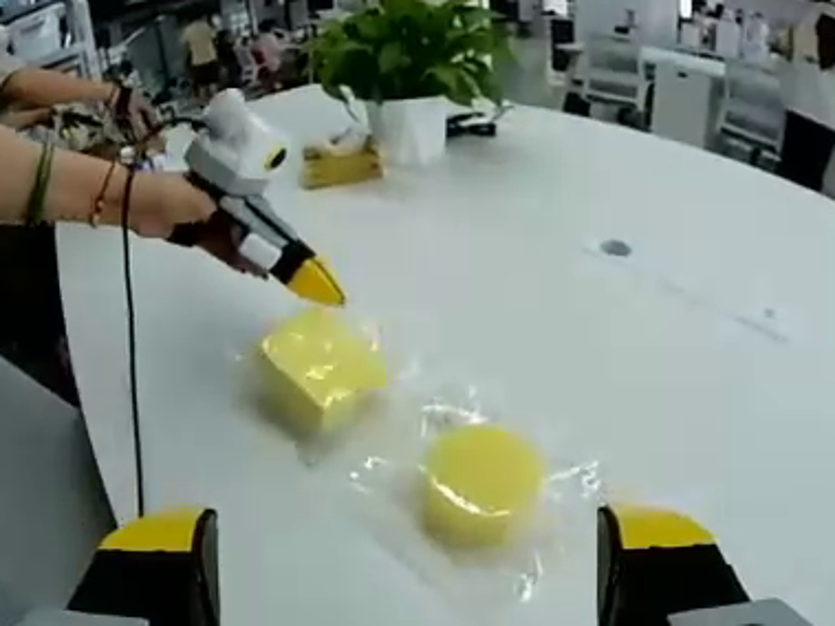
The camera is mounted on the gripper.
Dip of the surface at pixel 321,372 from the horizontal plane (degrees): 2
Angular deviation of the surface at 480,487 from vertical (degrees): 87
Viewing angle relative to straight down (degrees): 53
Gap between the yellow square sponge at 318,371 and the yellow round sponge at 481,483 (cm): 7
